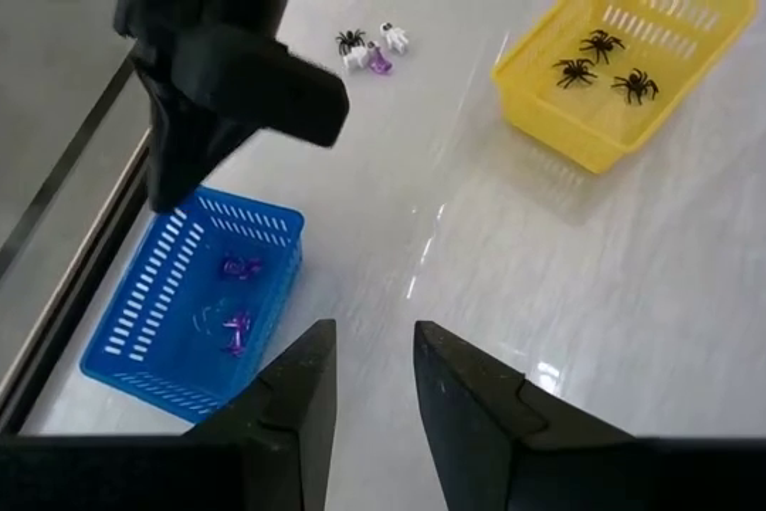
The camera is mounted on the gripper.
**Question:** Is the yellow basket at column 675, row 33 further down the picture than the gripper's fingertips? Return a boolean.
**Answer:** false

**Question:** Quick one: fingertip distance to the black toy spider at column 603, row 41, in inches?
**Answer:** 15.8 inches

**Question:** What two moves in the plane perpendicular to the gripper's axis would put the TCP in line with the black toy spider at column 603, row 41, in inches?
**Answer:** 8.4 inches right, 3.8 inches up

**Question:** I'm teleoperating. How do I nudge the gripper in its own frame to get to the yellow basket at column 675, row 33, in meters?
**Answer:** 0.256 meters right, 0.101 meters up, 0.299 meters forward

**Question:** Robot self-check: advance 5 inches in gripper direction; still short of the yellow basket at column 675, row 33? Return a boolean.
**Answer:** true

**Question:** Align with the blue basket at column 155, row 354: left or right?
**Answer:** left

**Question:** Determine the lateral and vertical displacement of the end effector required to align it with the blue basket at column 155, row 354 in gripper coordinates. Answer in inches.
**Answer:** 5.9 inches left, 5.3 inches down

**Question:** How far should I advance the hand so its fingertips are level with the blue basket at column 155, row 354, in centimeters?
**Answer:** 21.3 centimeters

